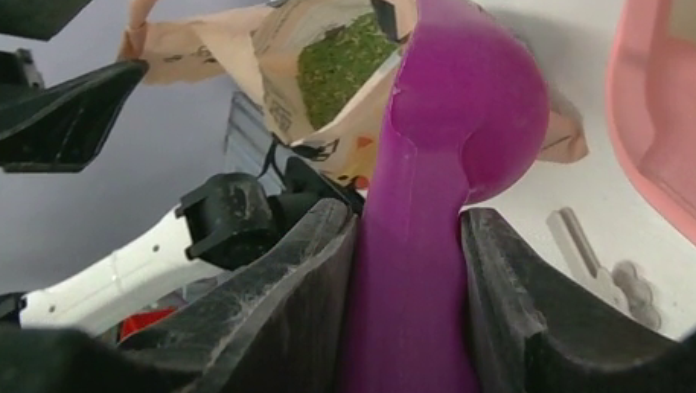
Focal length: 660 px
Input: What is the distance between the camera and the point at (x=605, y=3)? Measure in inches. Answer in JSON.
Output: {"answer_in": 16.1}
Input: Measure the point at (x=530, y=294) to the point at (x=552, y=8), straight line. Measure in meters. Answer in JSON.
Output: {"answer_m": 0.407}
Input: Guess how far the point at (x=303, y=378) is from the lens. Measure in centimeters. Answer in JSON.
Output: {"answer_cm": 8.1}
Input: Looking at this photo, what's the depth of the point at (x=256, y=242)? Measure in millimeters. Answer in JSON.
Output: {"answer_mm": 643}
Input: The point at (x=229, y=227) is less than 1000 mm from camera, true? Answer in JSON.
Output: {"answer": true}
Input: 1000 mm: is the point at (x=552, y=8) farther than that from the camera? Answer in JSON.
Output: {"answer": false}
